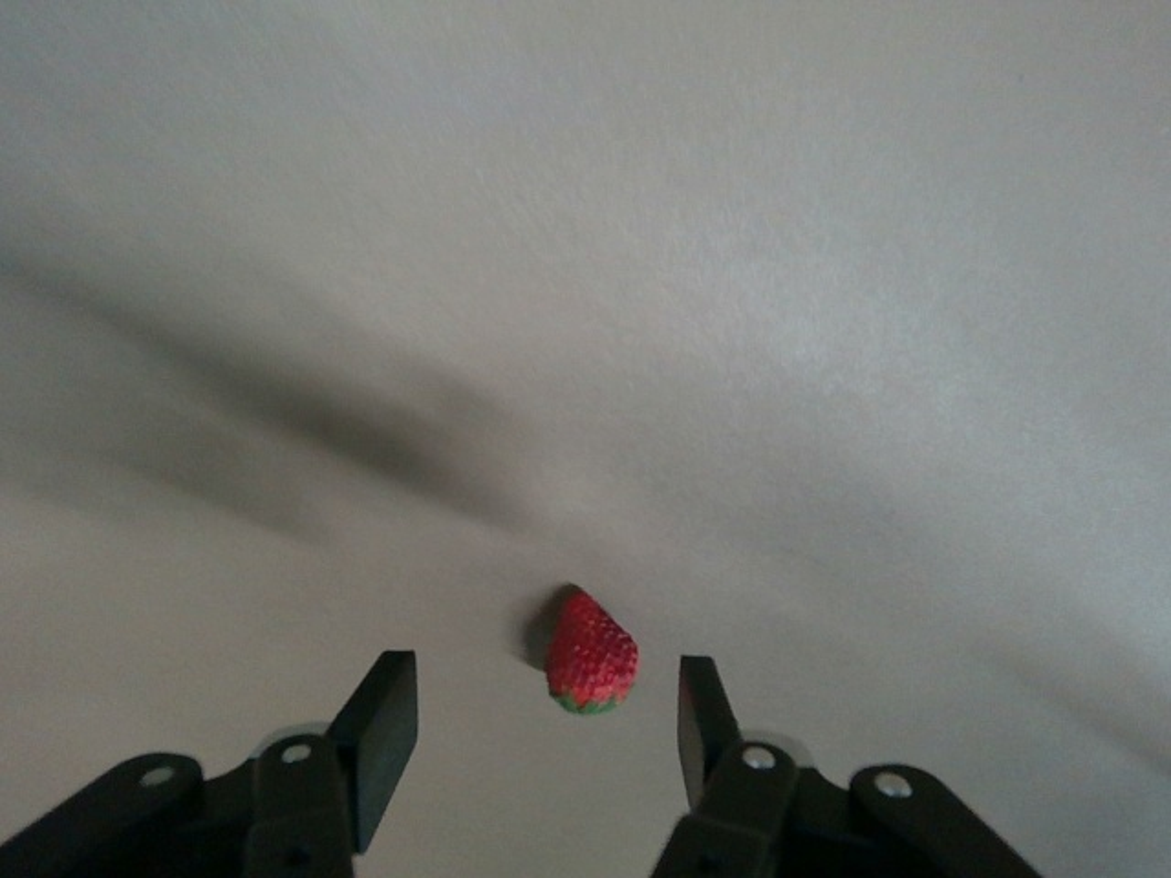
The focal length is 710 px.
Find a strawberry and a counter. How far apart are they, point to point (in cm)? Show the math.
Strawberry: at (590, 652), depth ≈ 21.8 cm
Counter: at (732, 275), depth ≈ 21.1 cm
Offset in the image plane ≈ 12.2 cm
Depth offset = 21.8 − 21.1 = 0.7 cm
Total distance = √(offset in the image plane² + depth offset²) = √(12.2² + 0.7²) = 12.2 cm
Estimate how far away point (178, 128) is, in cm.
17.6
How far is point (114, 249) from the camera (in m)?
0.184
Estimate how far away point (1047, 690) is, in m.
0.294
